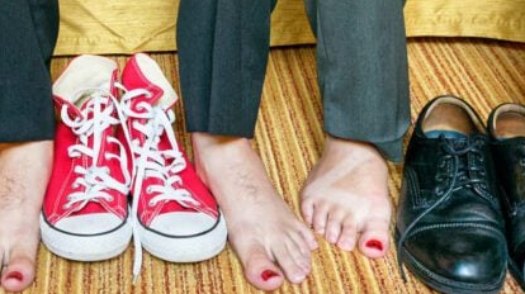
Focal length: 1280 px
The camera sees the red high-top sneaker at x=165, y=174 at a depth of 157 cm.
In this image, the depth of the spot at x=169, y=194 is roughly 154 cm.
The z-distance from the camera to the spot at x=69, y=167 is 158 cm.
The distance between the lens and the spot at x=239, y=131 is 155 cm.
